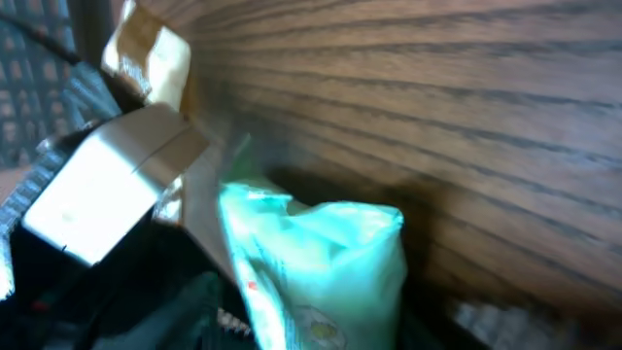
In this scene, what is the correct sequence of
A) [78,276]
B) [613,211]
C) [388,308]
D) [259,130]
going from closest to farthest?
[613,211] → [388,308] → [78,276] → [259,130]

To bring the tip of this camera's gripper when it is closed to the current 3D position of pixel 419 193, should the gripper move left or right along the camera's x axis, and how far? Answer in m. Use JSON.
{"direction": "right", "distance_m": 0.030}

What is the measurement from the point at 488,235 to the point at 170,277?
0.419ft

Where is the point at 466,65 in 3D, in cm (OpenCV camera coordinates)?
(3.5, -2.4, 6.8)

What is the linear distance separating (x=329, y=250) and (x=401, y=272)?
0.80 inches

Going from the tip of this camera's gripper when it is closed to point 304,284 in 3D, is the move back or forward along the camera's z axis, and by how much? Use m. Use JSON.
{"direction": "back", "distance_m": 0.022}

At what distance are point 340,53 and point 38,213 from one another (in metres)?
0.105

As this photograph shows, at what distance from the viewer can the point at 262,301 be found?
76 millimetres

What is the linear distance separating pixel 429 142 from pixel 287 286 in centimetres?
4.9

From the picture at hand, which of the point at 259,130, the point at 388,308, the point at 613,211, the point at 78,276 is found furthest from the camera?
the point at 259,130

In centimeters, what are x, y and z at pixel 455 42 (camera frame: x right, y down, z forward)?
(3.3, -2.9, 7.0)

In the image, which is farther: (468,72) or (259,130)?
(259,130)

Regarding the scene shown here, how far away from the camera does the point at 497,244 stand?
2.74 inches

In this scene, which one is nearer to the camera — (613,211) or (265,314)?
(613,211)

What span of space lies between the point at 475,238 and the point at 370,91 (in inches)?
1.86

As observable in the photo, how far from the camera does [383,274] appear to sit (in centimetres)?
7.3

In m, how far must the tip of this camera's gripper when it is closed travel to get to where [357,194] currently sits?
0.033

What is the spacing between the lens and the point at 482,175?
0.228 feet

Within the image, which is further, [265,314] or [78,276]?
[78,276]

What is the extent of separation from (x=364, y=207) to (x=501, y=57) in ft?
0.141

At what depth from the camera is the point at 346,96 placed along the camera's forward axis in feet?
0.323

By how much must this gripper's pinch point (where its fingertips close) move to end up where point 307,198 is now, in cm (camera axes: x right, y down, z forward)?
(0.0, -2.5, 2.9)

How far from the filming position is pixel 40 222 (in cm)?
9.7

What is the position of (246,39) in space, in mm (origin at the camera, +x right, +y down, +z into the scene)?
(-28, -60, 142)

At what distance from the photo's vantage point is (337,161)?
0.349 feet

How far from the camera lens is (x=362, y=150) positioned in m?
0.097

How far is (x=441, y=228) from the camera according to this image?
0.262ft
